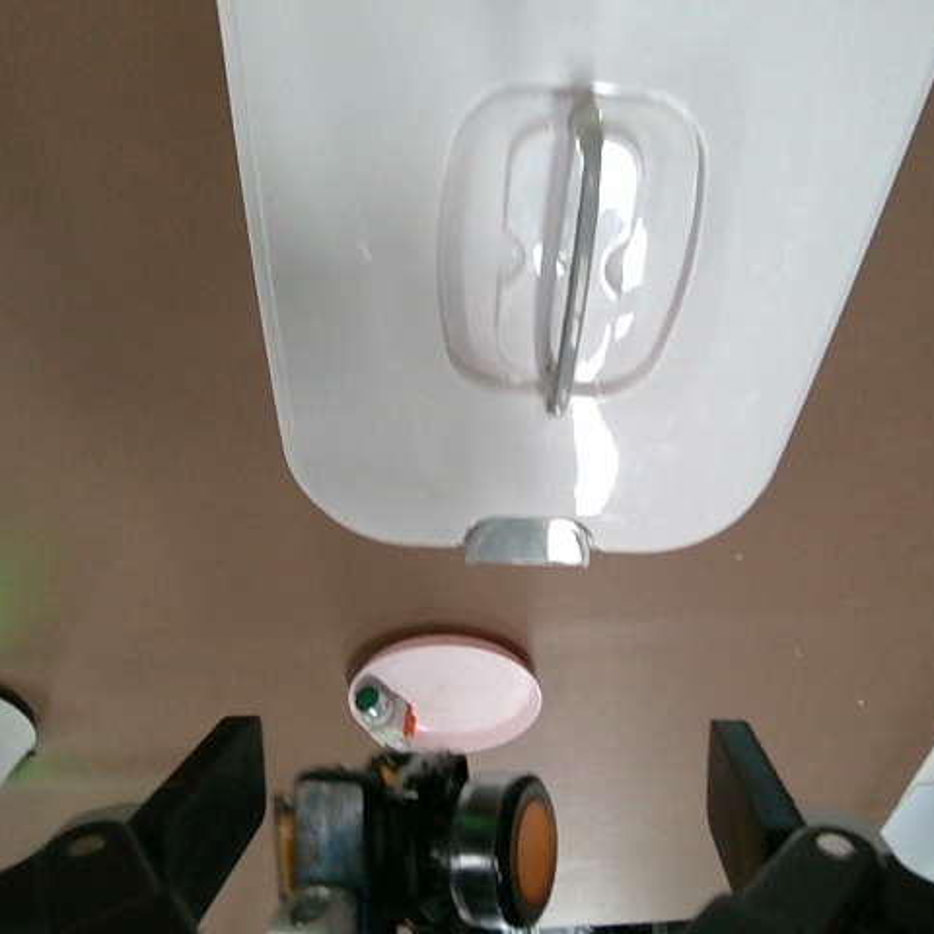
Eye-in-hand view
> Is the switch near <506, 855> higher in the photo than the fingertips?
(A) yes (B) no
(B)
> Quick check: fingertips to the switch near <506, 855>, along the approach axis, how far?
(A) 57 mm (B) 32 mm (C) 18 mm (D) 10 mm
(B)
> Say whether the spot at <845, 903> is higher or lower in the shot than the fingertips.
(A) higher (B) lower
(B)
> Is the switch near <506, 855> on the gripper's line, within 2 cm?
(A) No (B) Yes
(A)
